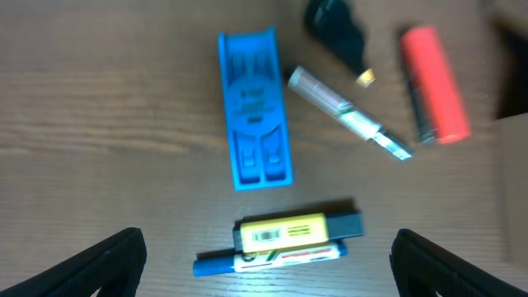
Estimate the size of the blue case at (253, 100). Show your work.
True size ≈ 14.7 cm
Endpoints: (246, 34), (264, 187)
Size in pixels = sqrt((264 - 246)^2 + (187 - 34)^2) = 154 px
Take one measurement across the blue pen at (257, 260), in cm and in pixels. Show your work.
True size ≈ 13.8 cm
Endpoints: (193, 270), (346, 248)
Size in pixels = sqrt((346 - 193)^2 + (270 - 248)^2) = 155 px
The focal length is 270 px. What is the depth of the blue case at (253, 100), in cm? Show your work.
Depth = focal length * true size / size in pixels = 270 * 14.7 / 154 = 25.8 cm
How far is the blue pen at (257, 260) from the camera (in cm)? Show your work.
Depth = focal length * true size / size in pixels = 270 * 13.8 / 155 = 24.0 cm
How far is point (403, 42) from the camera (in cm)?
24.3
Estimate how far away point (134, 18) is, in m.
0.273
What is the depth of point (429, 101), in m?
0.222
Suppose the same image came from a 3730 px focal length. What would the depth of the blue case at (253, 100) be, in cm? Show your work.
Depth = focal length * true size / size in pixels = 3730 * 14.7 / 154 = 356.0 cm
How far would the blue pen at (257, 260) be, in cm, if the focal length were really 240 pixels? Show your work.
Depth = focal length * true size / size in pixels = 240 * 13.8 / 155 = 21.4 cm
